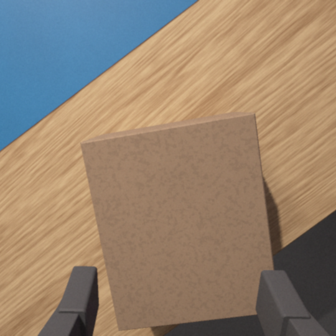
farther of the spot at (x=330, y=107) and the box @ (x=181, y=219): the spot at (x=330, y=107)
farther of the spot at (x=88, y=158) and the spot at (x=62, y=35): the spot at (x=62, y=35)
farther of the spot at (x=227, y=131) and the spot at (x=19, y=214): the spot at (x=19, y=214)
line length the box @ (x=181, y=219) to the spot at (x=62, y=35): 16.7 centimeters
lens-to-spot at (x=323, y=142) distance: 27.1 centimeters
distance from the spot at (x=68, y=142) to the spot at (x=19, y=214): 7.6 centimeters
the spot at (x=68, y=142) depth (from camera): 27.1 centimeters
